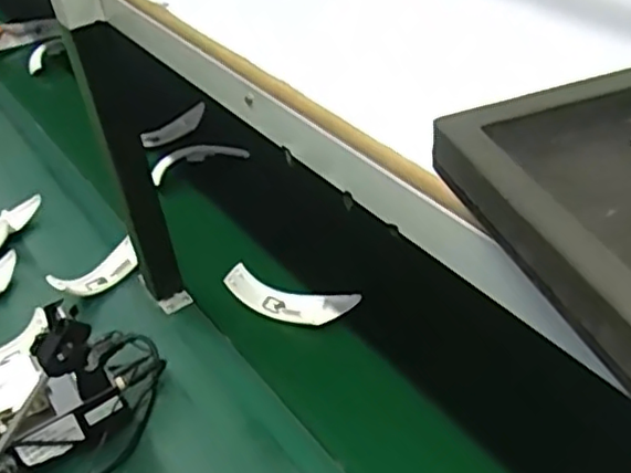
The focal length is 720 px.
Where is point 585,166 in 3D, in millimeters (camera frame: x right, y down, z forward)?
(143, -37, 380)

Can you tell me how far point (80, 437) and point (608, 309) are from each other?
0.681 m

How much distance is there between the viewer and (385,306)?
93.3 centimetres

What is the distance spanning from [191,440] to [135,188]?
0.328 meters

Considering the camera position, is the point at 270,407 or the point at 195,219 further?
the point at 195,219

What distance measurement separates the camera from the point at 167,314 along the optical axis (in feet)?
3.294

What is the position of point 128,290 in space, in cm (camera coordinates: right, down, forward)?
(-26.9, 7.7, 104.3)

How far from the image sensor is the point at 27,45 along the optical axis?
179.5cm

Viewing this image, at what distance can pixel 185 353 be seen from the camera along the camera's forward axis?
0.949m

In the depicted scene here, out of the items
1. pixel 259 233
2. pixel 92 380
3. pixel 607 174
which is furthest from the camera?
pixel 259 233

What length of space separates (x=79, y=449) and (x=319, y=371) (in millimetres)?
309

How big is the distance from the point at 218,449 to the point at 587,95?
1.944ft

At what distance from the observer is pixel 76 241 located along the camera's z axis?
125.1cm

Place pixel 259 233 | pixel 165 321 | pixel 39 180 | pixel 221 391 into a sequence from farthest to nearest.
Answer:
pixel 39 180, pixel 259 233, pixel 165 321, pixel 221 391

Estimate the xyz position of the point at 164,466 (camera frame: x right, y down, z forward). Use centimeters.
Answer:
(-16.9, 25.7, 80.9)

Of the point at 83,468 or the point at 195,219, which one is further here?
the point at 195,219

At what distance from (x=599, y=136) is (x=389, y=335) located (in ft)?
1.822

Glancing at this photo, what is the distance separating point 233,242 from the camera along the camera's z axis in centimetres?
112.3

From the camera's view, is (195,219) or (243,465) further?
(195,219)

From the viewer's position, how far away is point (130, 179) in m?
0.939

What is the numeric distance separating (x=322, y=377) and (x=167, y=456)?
0.740 feet

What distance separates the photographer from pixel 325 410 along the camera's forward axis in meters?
0.927

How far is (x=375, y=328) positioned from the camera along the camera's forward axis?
93.7cm
